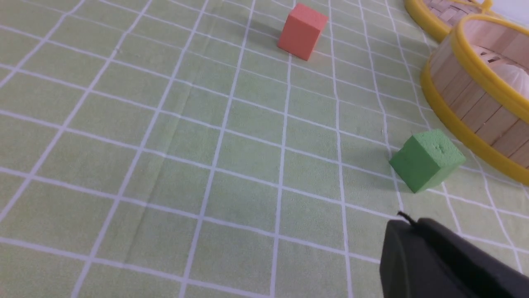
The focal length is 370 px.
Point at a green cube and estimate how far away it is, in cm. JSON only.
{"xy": [428, 157], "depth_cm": 28.4}
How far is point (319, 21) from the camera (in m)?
0.368
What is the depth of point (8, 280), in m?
0.171
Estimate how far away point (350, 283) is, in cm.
22.7
